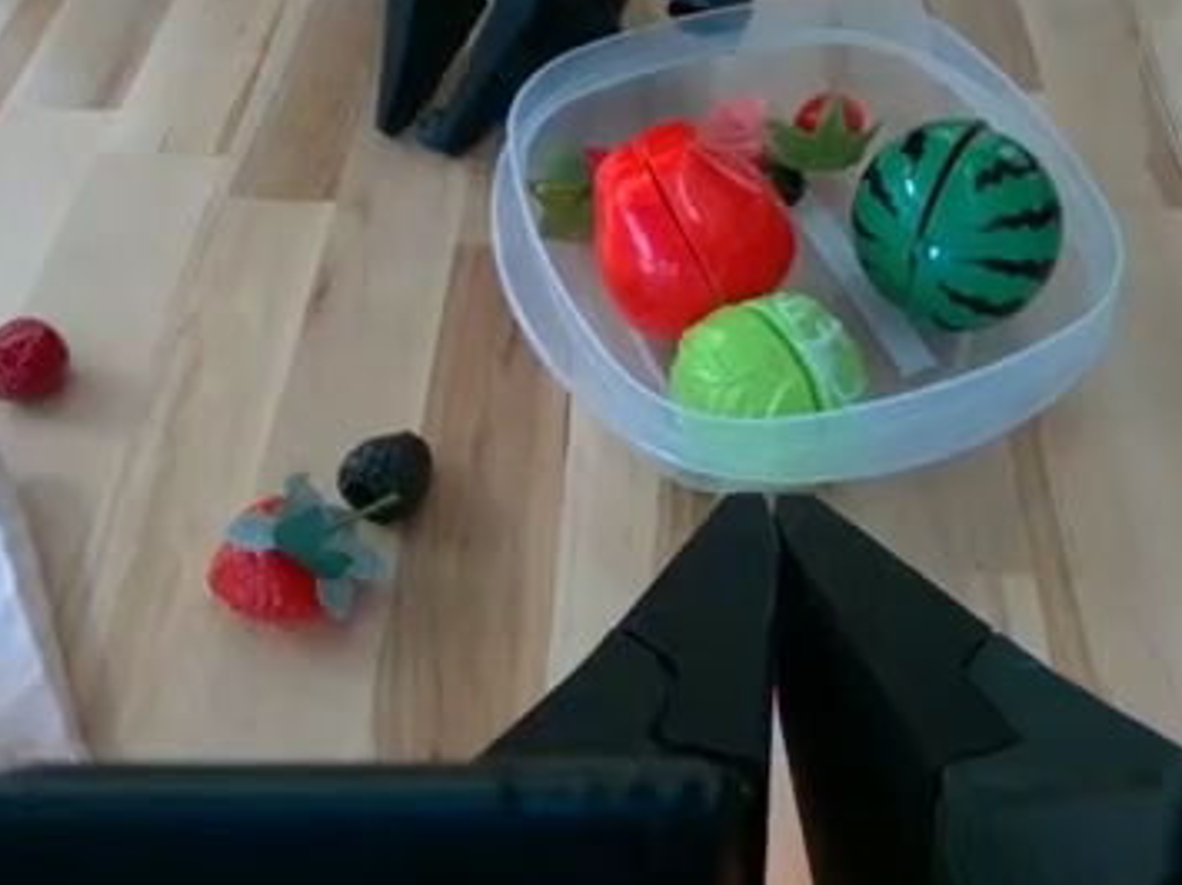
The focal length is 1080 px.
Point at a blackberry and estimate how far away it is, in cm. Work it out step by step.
Location: (384, 470)
Opposite edges: (337, 477), (431, 477)
Span in pixels = 431 − 337 = 94 px
Real span ≈ 2.5 cm
Depth = focal length × real span / span in pixels = 1080 × 2.5 / 94 = 28.7 cm
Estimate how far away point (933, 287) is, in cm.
30.9
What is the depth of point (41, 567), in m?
0.289
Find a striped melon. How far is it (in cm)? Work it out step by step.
Location: (960, 231)
Opposite edges: (882, 149), (1030, 297)
Span in pixels = √((1030 − 882)² + (297 − 149)²) = 209 px
Real span ≈ 6.0 cm
Depth = focal length × real span / span in pixels = 1080 × 6.0 / 209 = 31.0 cm
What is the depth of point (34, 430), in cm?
31.6
